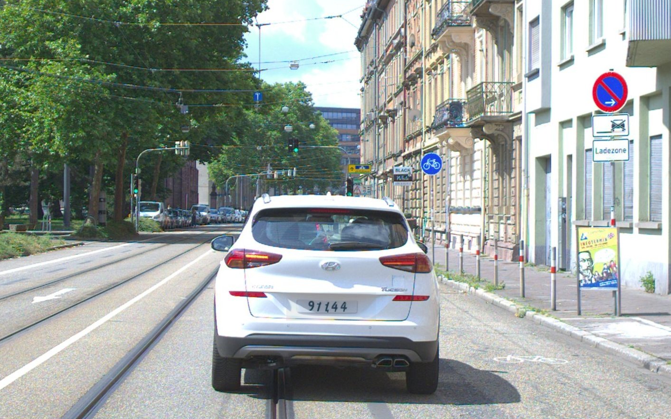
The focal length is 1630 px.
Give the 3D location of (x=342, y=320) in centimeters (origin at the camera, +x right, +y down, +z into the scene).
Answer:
(6, 84, 1231)

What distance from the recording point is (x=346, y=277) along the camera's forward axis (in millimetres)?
12306

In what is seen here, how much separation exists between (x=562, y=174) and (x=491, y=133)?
7375mm

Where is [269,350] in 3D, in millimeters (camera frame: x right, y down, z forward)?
(-505, 1067, 12321)

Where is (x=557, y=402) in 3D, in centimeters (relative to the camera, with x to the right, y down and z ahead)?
(176, 152, 1290)

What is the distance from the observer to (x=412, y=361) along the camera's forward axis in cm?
1280

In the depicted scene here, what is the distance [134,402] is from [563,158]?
30142 mm

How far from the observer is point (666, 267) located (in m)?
28.9

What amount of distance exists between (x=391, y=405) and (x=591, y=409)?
5.27 feet

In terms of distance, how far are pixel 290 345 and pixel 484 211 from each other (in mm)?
44321

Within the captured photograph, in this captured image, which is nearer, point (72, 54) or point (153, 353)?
point (153, 353)

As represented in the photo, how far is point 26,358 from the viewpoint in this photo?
51.6ft

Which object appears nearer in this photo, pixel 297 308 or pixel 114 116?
pixel 297 308

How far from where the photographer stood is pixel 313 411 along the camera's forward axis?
39.9ft

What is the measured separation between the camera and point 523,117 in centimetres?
4580

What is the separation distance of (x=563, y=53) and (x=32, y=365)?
26645 mm

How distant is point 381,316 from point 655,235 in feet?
61.1

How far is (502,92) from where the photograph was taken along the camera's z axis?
168 ft

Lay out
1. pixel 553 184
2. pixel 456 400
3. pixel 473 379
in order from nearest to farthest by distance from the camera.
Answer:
pixel 456 400 → pixel 473 379 → pixel 553 184

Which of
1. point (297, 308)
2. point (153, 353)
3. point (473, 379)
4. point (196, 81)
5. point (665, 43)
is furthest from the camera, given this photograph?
point (196, 81)

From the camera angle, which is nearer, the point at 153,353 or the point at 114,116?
the point at 153,353

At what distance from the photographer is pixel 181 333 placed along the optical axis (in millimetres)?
19568

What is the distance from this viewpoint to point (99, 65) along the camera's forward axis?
70153 millimetres
